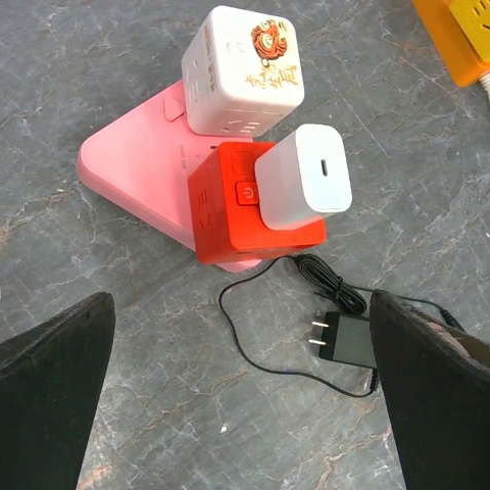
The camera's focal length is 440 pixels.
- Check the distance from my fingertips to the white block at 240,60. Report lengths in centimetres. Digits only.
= 15.5
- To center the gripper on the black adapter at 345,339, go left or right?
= right
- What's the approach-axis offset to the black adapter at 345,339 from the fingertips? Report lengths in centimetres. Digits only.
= 6.4
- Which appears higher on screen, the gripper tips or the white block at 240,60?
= the white block at 240,60
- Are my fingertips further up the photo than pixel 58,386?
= yes
